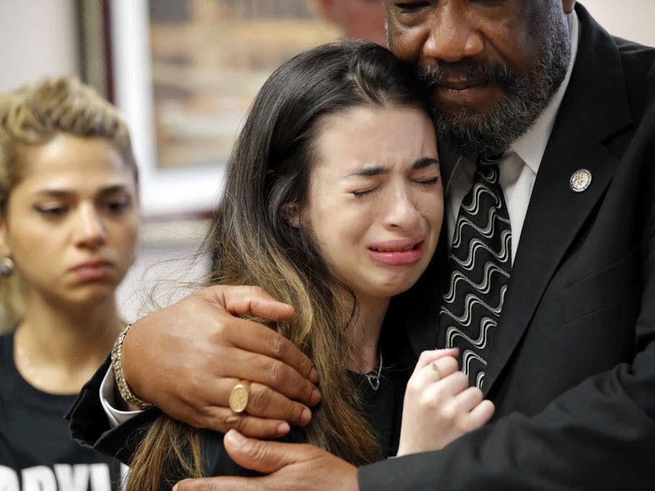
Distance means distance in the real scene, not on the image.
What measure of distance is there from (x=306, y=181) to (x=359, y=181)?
0.17m

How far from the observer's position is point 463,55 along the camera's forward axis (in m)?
3.52

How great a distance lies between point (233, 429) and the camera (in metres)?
3.41

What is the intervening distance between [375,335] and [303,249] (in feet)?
0.96

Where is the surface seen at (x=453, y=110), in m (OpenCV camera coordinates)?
(0.22, -0.24, 3.69)

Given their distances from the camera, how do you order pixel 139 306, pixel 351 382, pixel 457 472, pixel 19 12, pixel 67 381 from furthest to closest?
pixel 19 12
pixel 67 381
pixel 139 306
pixel 351 382
pixel 457 472

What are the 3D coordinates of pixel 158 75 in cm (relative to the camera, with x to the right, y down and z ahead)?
(-68, -68, 835)

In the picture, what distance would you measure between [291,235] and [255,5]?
14.9ft

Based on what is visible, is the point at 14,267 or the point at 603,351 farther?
the point at 14,267

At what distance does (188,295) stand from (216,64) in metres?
4.72

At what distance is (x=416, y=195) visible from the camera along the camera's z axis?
3672 millimetres

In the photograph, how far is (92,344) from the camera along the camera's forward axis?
5514 mm

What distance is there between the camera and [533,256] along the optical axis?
3.53 meters

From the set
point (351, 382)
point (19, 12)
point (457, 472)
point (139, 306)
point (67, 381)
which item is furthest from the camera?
point (19, 12)

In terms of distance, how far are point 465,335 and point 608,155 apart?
0.50 meters

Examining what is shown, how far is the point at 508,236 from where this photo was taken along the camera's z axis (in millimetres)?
3807

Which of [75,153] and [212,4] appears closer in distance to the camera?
[75,153]

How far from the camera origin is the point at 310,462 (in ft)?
10.8

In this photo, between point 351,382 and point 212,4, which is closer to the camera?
point 351,382

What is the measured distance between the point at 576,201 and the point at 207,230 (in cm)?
101

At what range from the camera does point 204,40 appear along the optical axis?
8.35 m

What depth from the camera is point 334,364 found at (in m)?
3.63

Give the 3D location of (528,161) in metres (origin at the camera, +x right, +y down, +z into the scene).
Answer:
(0.36, -0.15, 3.75)
